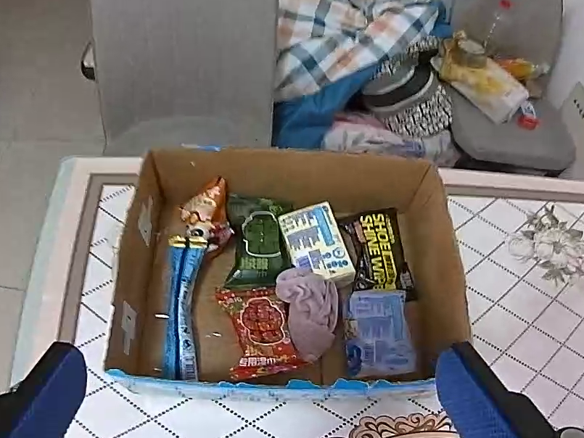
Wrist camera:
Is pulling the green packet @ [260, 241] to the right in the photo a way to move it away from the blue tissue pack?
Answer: no
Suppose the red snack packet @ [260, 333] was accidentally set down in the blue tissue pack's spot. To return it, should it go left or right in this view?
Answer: left
